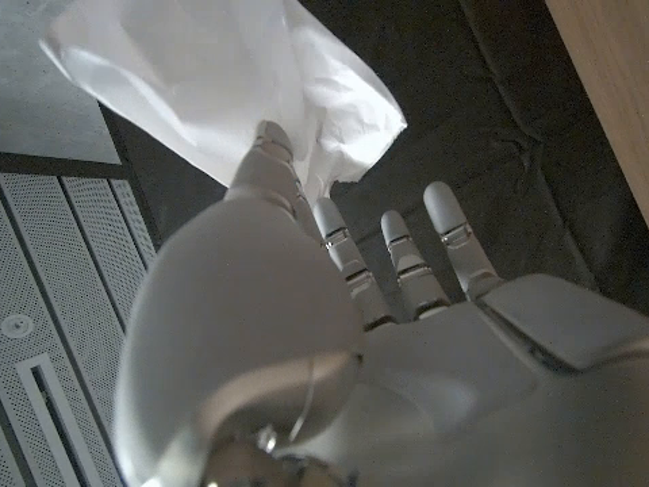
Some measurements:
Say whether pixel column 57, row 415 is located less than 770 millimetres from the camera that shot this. No.
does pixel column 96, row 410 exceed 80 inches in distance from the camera No.
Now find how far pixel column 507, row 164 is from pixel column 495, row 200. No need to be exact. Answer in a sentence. distance from pixel column 495, row 200 to pixel column 507, row 164 is roughly 5 centimetres
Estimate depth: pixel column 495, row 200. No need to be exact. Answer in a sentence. In this image, the depth of pixel column 495, row 200 is roughly 46 centimetres.
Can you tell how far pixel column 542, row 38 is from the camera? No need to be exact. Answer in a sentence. The depth of pixel column 542, row 38 is 42 centimetres.
